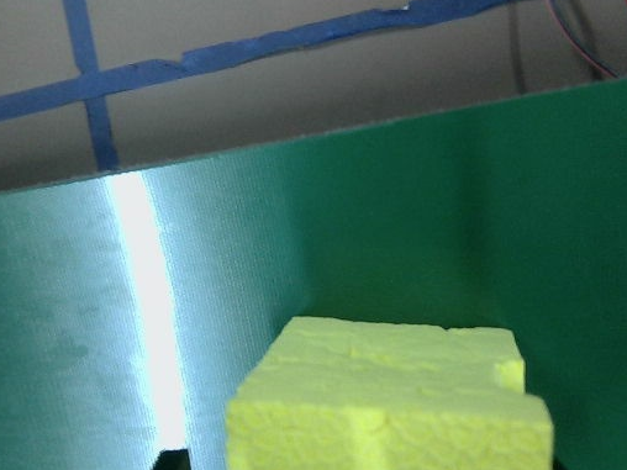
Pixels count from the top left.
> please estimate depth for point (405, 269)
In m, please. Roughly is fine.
About 0.15 metres
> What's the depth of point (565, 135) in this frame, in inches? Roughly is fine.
About 6 inches
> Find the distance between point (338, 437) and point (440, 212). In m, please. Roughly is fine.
About 0.07 metres
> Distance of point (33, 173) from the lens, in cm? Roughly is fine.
About 24 centimetres
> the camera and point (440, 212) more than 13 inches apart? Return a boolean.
False
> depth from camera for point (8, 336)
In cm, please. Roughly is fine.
About 17 centimetres
